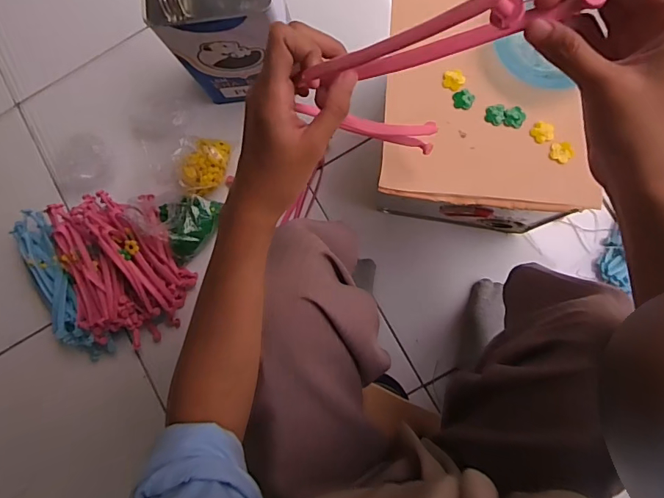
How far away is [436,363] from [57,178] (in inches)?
28.39

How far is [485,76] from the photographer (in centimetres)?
49.7

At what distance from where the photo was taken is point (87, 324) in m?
0.69

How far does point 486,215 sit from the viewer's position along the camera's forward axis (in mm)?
606

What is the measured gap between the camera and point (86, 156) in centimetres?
75.1

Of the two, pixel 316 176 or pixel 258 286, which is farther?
pixel 316 176

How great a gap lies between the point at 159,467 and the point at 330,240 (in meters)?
0.31

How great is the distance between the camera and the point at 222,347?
0.33m

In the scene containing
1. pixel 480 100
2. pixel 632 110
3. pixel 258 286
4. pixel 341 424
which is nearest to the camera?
pixel 632 110

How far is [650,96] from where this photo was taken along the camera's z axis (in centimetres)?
21.8

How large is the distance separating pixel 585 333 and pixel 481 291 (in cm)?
35.6

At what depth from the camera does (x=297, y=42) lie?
25.1cm

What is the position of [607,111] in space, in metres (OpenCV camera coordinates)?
(0.142, -0.071, 0.227)

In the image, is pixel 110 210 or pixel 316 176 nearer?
pixel 110 210

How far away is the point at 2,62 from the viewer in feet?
2.75

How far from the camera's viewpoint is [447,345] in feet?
2.30

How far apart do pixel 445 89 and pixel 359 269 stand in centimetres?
31.0

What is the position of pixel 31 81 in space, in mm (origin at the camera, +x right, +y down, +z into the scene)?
(-562, -315, 827)

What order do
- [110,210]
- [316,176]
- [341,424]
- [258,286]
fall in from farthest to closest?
[316,176] → [110,210] → [341,424] → [258,286]

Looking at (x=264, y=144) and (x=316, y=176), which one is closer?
(x=264, y=144)

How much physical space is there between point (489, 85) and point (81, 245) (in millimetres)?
618

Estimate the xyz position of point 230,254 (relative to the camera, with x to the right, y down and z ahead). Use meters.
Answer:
(-0.072, 0.004, 0.312)

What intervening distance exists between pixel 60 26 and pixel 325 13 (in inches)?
19.43
